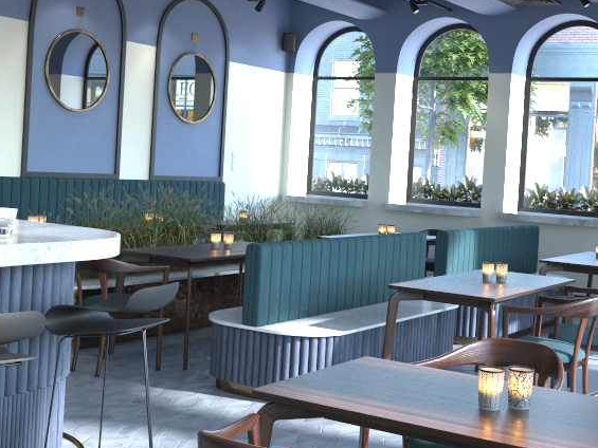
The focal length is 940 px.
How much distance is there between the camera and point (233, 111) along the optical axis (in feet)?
39.7

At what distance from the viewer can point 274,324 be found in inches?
229

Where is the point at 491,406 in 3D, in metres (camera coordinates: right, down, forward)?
(0.57, 0.54, 2.77)

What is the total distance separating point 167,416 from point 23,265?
5.83ft

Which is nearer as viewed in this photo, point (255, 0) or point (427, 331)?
point (427, 331)

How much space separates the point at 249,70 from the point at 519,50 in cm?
350

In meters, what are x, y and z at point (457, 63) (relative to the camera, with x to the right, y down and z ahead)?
(2.07, -2.09, 12.05)

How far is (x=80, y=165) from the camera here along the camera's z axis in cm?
1010

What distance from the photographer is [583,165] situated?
11136 millimetres

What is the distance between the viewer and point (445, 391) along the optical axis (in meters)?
2.99

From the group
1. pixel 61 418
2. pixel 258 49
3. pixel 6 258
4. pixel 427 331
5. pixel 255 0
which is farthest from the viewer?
pixel 258 49

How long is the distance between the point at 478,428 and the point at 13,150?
7658mm

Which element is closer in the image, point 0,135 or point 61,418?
point 61,418

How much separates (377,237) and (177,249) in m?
1.48

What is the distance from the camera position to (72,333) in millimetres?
3664

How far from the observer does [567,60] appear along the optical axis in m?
11.2

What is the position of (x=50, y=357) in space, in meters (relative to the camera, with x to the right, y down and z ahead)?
(-1.03, 0.55, 4.03)

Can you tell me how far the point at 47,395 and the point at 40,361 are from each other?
0.17m

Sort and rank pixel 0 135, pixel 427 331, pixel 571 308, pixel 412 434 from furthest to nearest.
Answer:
1. pixel 0 135
2. pixel 427 331
3. pixel 571 308
4. pixel 412 434

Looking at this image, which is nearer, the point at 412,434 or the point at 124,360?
the point at 412,434

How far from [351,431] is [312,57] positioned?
8747 mm

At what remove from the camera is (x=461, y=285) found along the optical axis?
5.74m

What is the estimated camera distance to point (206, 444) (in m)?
2.32
